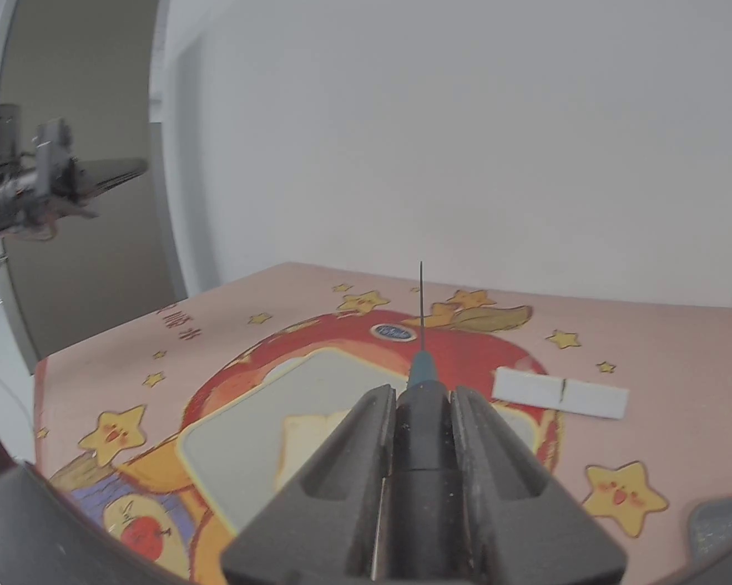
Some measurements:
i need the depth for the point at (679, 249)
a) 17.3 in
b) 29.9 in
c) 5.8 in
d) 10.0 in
d
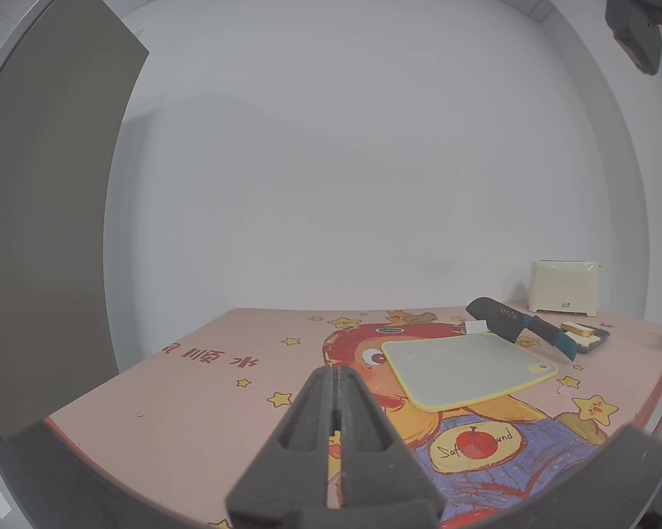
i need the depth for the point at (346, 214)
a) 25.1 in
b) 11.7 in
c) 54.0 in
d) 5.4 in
a
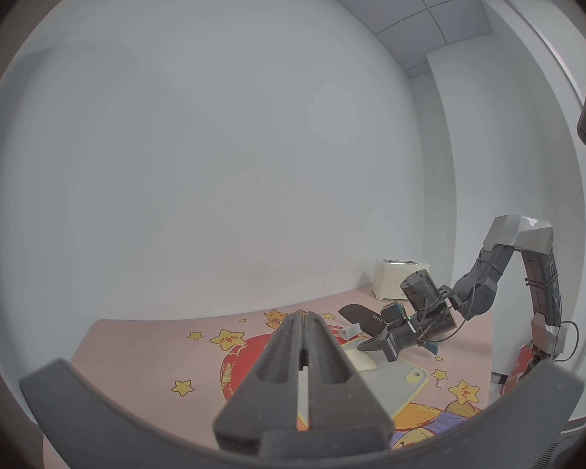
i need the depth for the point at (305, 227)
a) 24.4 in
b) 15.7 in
a
